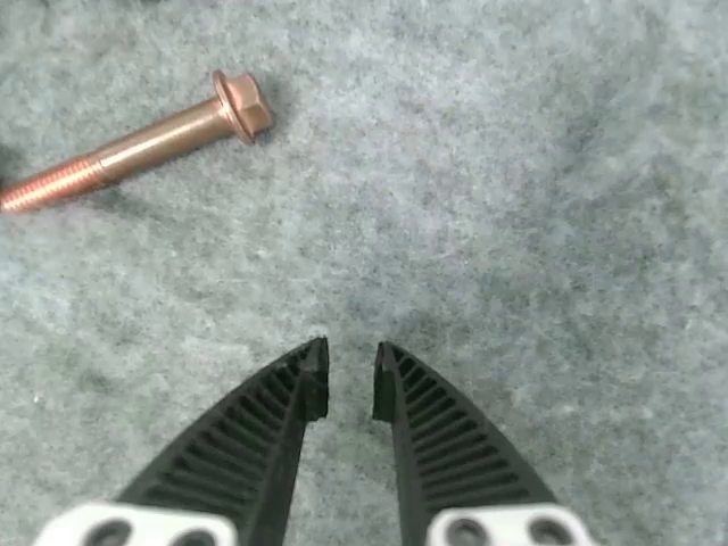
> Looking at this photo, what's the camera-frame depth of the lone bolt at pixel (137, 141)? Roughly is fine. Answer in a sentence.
The range from the camera to the lone bolt at pixel (137, 141) is 14 centimeters.
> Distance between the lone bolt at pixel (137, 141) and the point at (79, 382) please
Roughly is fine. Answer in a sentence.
The segment joining the lone bolt at pixel (137, 141) and the point at (79, 382) has a length of 7 centimeters.
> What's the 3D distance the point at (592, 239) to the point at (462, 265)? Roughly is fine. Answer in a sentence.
The distance separating the point at (592, 239) and the point at (462, 265) is roughly 4 centimeters.
